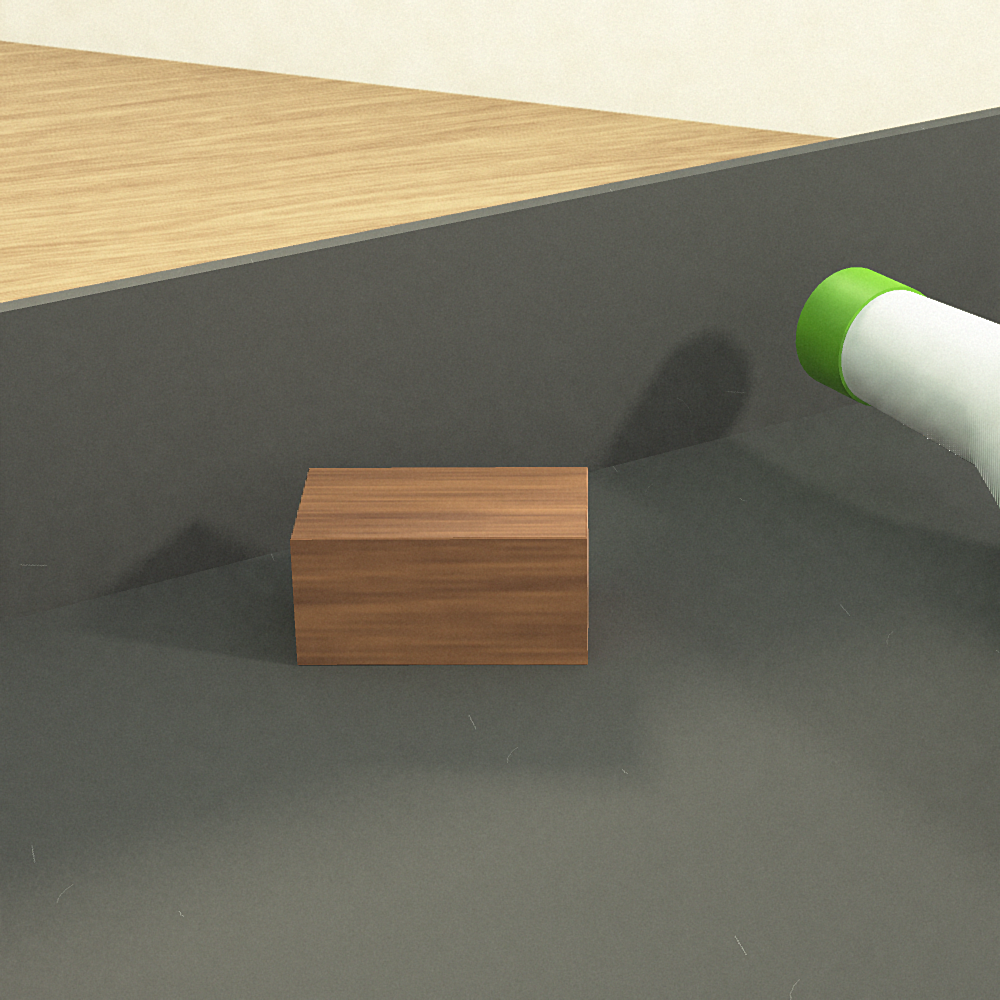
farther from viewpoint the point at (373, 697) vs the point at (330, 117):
The point at (330, 117).
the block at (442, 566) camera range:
53.8 cm.
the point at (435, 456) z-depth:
61.6 cm.
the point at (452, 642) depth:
54.6 cm.
